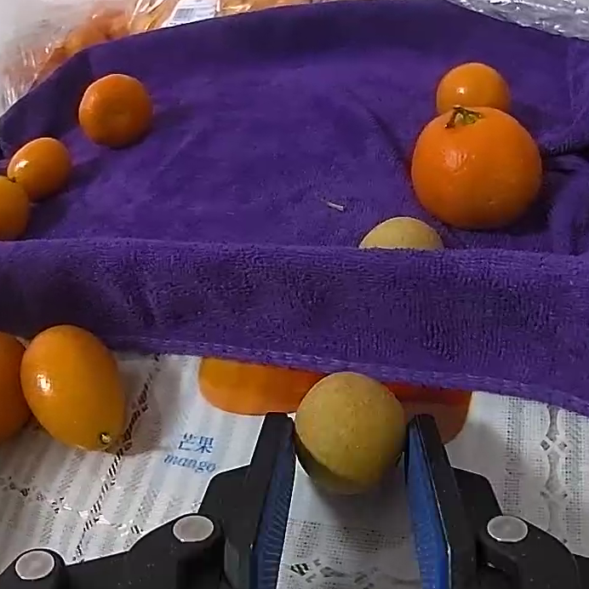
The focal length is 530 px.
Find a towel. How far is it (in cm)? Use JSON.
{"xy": [176, 210], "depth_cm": 21.2}
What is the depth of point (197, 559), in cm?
7.2
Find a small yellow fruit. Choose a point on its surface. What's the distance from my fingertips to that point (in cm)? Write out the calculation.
Where the fingertips would meet: at (353, 441), depth ≈ 12.9 cm
Small yellow fruit: at (351, 421), depth ≈ 10.9 cm
Ahead = object depth − fingertip depth = 10.9 − 12.9 = -2.0 cm
Right of the fingertips ≈ -0.1 cm
Down from the fingertips ≈ -1.0 cm
Straight-line distance = √(ahead² + right² + down²) = √((-2.0)² + (-0.1)² + (-1.0)²) = 2.2 cm
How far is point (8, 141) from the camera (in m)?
0.260
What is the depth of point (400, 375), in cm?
14.3
